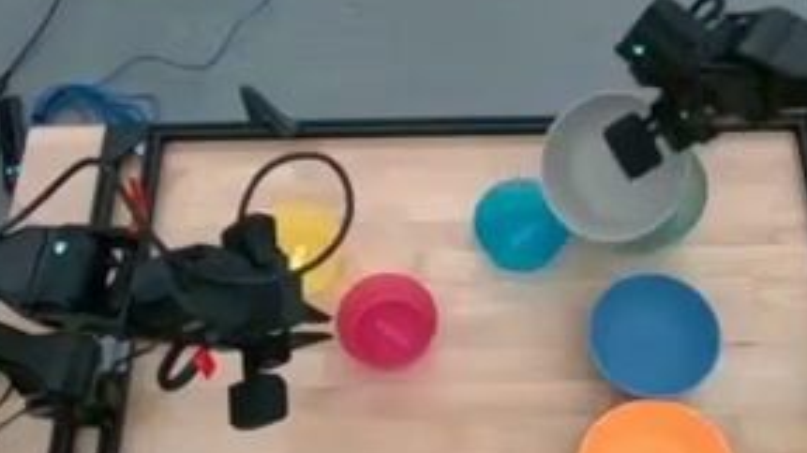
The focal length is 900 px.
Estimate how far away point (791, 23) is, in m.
0.743
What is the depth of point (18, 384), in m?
0.894
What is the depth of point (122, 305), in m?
0.668
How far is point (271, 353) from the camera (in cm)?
77.2
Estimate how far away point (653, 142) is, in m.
0.906
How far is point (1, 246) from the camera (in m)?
0.671
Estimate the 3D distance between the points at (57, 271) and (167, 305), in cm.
8.5
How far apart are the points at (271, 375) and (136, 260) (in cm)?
15.0
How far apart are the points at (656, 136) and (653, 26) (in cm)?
14.3
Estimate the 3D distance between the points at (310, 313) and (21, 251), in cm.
25.8
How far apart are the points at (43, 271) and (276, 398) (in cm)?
20.9
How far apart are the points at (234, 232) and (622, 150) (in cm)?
38.8
